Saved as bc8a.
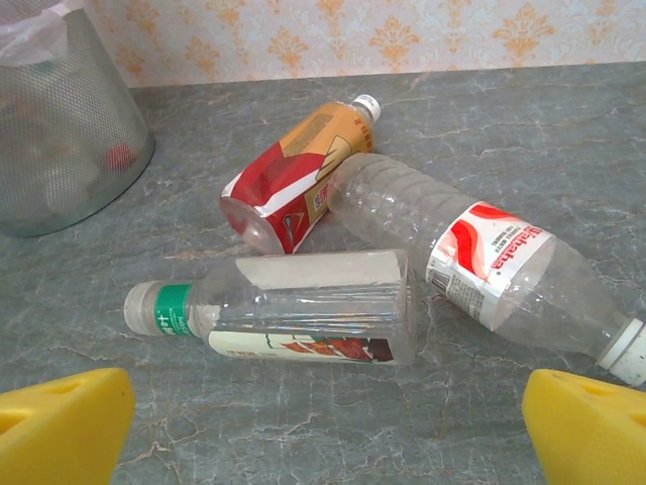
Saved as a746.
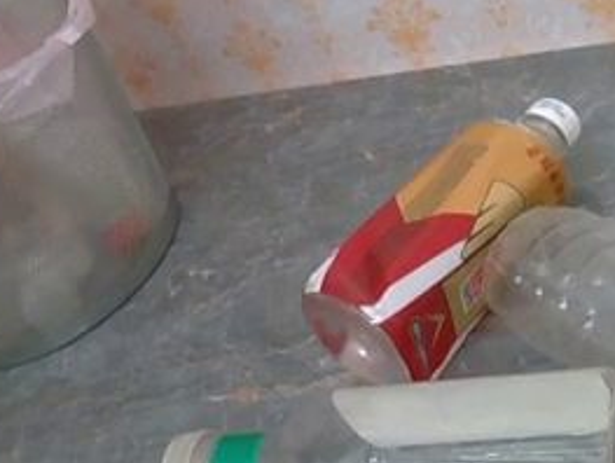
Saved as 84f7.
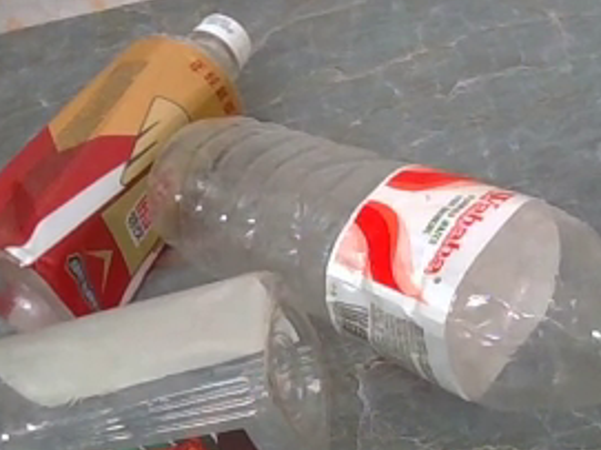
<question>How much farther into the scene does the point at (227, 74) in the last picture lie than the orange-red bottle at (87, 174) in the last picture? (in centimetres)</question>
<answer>6.5cm.</answer>
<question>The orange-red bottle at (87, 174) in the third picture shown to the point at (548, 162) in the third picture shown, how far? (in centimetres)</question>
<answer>19.1cm.</answer>
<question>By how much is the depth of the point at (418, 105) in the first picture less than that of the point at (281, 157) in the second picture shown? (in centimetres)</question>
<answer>23.9cm.</answer>
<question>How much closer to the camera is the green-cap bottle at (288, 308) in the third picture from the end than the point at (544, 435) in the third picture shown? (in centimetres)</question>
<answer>4.8cm.</answer>
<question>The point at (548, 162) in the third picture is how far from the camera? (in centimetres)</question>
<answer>36.8cm.</answer>
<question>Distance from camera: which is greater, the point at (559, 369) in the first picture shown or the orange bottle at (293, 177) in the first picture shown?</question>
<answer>The orange bottle at (293, 177) in the first picture shown.</answer>
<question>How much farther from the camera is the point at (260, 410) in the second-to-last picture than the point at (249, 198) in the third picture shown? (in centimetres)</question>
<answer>17.0cm.</answer>
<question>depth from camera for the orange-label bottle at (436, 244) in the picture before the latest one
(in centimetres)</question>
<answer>43.7cm.</answer>
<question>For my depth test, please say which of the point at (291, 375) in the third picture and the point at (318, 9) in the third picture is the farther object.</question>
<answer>The point at (318, 9) in the third picture.</answer>
